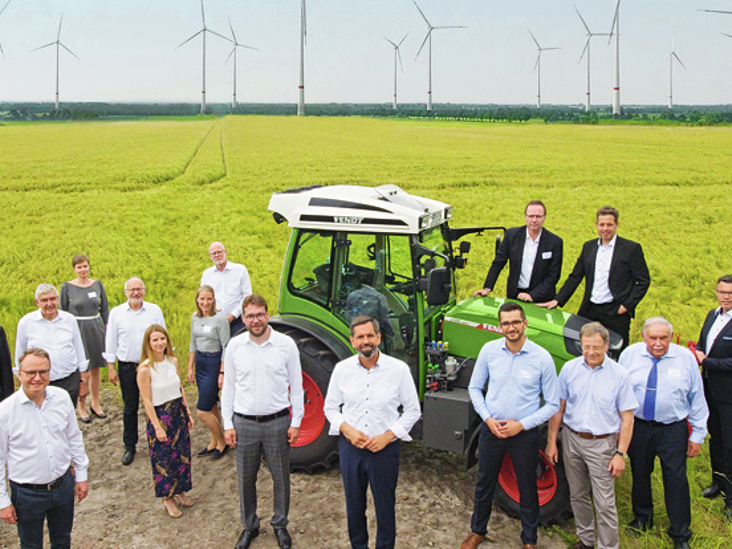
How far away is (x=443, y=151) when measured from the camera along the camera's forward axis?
133 feet

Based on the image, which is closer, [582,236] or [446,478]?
[446,478]

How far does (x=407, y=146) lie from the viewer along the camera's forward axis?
44448mm

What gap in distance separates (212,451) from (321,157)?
30.4 meters

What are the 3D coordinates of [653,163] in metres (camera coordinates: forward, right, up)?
(31.38, 12.47, 4.81)

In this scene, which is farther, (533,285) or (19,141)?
(19,141)

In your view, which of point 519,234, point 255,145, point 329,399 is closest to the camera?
point 329,399

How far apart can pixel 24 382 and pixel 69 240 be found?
551 inches

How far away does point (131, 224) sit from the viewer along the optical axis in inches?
771

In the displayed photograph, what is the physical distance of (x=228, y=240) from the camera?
57.4 ft

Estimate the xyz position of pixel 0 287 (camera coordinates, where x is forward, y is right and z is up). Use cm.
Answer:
(1373, -678, -23)

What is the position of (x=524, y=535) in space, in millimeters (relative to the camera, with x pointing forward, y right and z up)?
(5315, 1161, -1908)

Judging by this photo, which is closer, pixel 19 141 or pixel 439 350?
pixel 439 350

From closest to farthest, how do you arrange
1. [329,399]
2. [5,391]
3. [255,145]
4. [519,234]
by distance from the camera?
1. [329,399]
2. [5,391]
3. [519,234]
4. [255,145]

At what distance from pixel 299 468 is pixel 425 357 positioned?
5.35 ft

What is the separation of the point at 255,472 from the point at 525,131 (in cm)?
6031

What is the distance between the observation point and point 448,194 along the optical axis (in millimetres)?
23500

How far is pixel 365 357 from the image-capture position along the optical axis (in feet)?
15.7

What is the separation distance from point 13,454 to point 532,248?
4779 millimetres

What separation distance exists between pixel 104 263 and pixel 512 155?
25.5 m

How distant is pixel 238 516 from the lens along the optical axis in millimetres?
6022

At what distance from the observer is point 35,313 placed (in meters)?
6.71

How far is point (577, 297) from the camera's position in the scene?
12.3 metres
